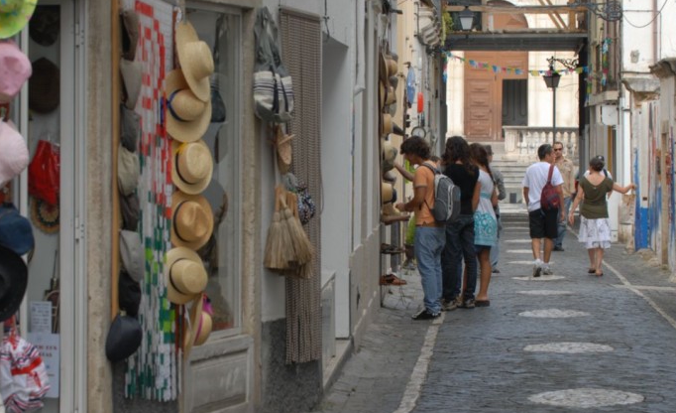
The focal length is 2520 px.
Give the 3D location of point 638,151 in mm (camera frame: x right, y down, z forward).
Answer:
(5742, -1050, 48021)

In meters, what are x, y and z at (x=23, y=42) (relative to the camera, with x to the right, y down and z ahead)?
(-1.43, -0.75, 11.47)

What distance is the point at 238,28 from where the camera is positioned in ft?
51.8

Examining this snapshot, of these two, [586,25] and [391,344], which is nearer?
[391,344]

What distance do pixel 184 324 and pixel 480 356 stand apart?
7.56 metres

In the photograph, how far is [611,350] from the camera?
21.8 m

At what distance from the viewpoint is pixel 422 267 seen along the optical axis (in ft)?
85.8

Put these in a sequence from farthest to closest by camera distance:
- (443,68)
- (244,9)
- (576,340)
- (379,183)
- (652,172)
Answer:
(443,68)
(652,172)
(379,183)
(576,340)
(244,9)

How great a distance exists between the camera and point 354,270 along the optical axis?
22.5m

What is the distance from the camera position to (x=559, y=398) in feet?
57.5

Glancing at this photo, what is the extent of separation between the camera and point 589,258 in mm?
40231

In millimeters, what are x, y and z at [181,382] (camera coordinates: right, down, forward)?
(-887, 999, 14292)

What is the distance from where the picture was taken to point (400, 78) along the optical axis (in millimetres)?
40016

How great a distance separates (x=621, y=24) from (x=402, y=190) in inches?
685

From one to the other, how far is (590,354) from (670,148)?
17.2 m

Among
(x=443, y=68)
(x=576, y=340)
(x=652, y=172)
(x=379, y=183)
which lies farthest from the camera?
(x=443, y=68)

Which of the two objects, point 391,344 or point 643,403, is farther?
point 391,344

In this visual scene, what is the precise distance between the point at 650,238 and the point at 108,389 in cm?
3145

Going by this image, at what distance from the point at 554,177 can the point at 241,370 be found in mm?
19431

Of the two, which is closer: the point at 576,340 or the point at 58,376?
the point at 58,376

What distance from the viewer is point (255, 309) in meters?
15.9

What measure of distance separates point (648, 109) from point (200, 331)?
108ft

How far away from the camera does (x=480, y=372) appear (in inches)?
784
